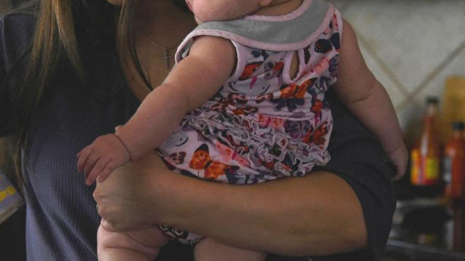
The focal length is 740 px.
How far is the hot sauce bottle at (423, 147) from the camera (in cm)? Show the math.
Endpoints: (427, 97), (424, 186)
Actual size ≈ 26.8 cm
Apparent size = √((427 − 424)² + (186 − 97)²) = 89 px
Distance from the camera = focal length × actual size ÷ apparent size = 740 × 26.8 ÷ 89 = 222.8 cm
